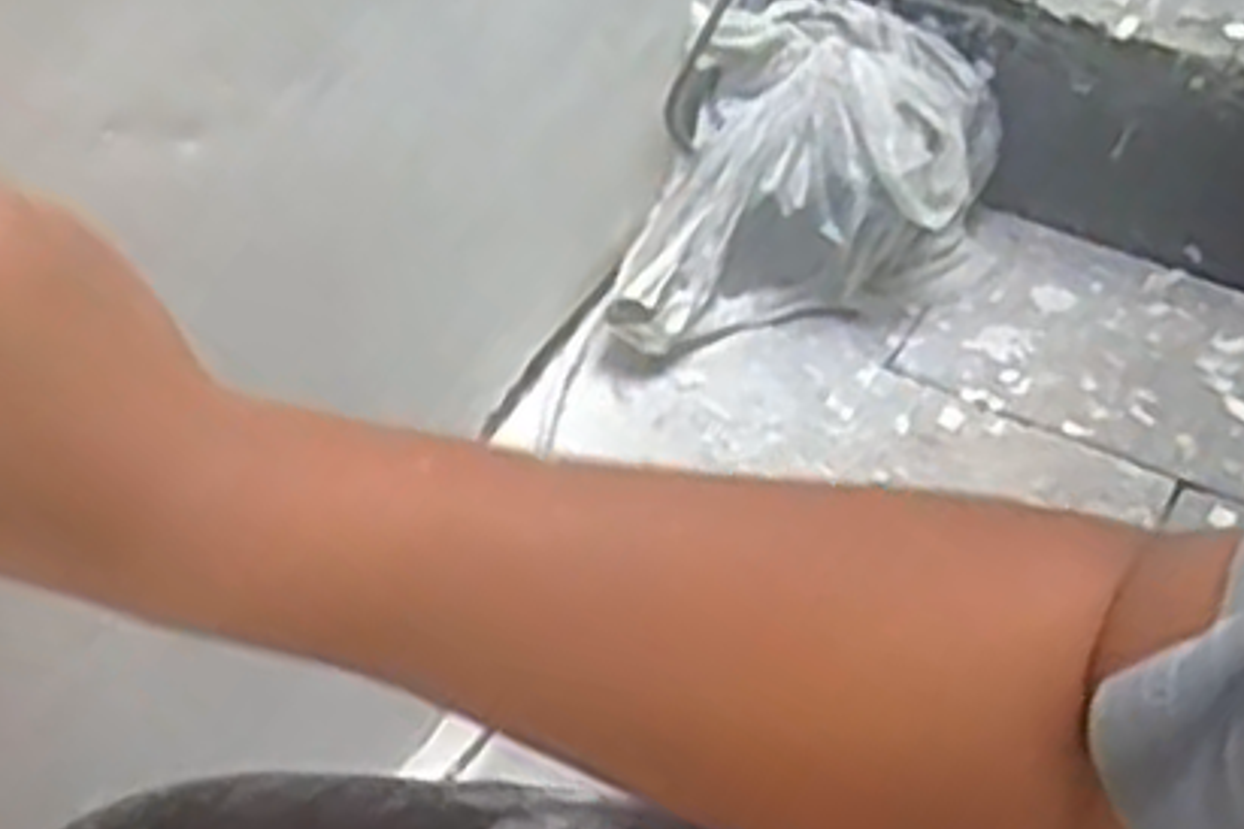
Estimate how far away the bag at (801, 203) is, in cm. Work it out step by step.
Endpoints: (816, 0), (655, 369)
Real size ~ 19.9 cm
Size in the image = sqrt((816 - 655)**2 + (369 - 0)**2) = 403 px
Focal length ~ 1820 px
Distance from the camera = focal length * real size / size in the image = 1820 * 19.9 / 403 = 89.9 cm
